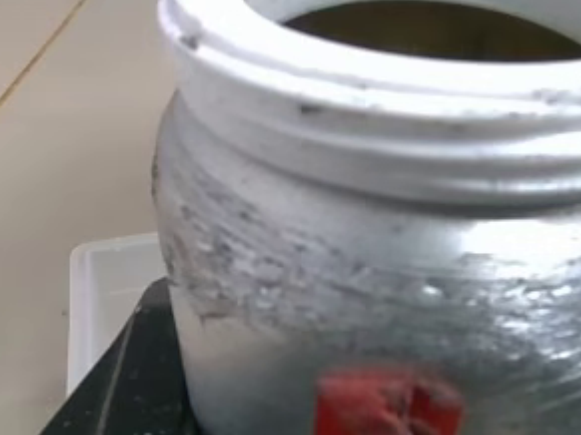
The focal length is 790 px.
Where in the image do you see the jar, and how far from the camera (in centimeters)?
[432, 258], 5.2 centimeters

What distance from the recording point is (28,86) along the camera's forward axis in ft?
1.675

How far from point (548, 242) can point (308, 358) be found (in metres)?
0.018

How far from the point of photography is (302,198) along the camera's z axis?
5.4 centimetres

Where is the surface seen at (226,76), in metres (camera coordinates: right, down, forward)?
(-0.004, -0.009, 0.052)

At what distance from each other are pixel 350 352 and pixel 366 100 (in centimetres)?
1.7

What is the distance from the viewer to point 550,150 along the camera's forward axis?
0.050 m

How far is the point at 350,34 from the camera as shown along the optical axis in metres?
0.070

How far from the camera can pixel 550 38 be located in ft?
0.220

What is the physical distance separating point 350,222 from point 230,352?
0.046 ft

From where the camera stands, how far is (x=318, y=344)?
2.16 inches

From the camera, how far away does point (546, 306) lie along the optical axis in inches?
2.09

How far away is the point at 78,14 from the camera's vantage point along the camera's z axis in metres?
0.618

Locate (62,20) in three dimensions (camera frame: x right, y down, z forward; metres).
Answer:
(-0.174, -0.151, 0.608)
